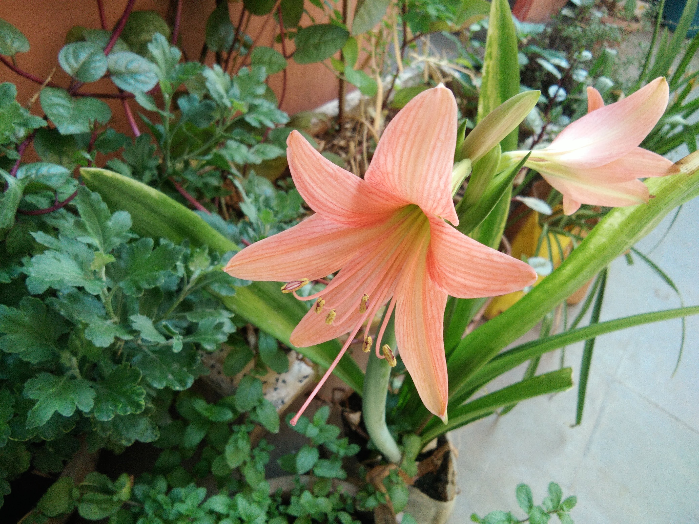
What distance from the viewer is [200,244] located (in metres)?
0.57

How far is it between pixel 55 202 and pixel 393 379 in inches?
24.3

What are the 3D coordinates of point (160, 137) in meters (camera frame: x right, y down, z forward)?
(-0.32, -0.21, 0.71)

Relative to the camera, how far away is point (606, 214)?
54cm

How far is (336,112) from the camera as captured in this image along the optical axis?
4.44 feet

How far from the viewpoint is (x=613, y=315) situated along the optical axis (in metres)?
1.39

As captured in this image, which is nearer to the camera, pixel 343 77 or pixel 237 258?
pixel 237 258

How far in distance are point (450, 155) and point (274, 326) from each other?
39 cm

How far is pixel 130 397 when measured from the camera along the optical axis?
479mm

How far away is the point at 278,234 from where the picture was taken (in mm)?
373

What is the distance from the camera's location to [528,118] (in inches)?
41.6

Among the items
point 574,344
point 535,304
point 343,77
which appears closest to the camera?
point 535,304

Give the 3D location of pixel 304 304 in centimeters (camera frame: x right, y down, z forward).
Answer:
(-7, 6, 63)

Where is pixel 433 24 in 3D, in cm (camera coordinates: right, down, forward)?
(22, -64, 113)

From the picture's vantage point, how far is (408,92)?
1.09 metres

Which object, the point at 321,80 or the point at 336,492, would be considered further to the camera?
the point at 321,80

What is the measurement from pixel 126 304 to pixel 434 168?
446mm

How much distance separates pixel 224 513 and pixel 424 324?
423mm

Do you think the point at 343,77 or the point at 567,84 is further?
the point at 567,84

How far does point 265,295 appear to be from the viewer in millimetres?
604

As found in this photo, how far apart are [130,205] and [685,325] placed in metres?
1.35

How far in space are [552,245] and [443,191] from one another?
1.19 metres

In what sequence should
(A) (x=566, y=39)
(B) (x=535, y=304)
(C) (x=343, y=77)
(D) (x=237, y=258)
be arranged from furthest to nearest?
(A) (x=566, y=39), (C) (x=343, y=77), (B) (x=535, y=304), (D) (x=237, y=258)
